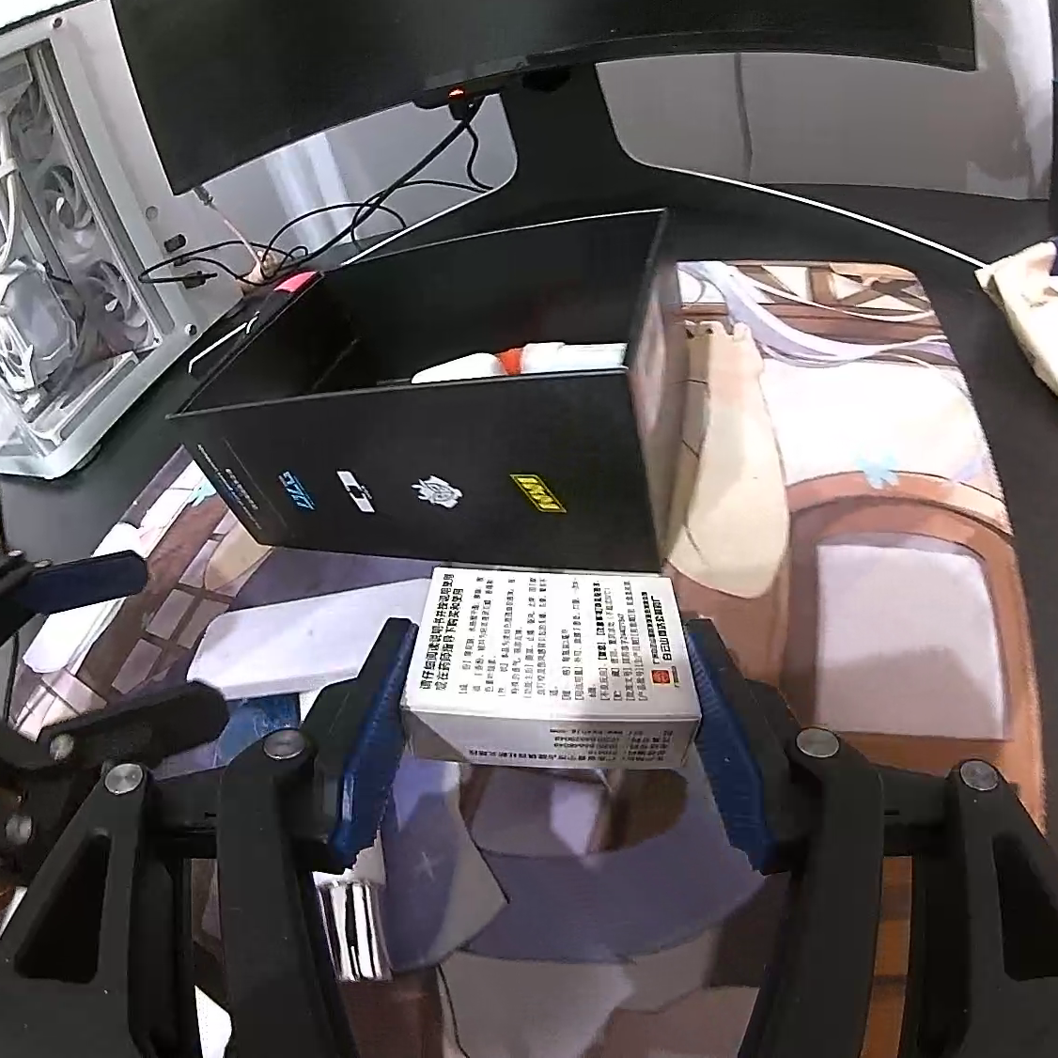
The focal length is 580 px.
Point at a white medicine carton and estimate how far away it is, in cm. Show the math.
Pixel: (547, 669)
Endpoints: (410, 663), (691, 675)
Apparent size = √((691 − 410)² + (675 − 663)²) = 281 px
True size ≈ 5.3 cm
Depth = focal length × true size ÷ apparent size = 580 × 5.3 ÷ 281 = 10.9 cm
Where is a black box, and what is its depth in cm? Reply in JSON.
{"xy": [312, 432], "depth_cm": 16.6}
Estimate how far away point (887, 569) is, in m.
0.150
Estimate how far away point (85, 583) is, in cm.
17.2
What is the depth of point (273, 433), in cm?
17.1
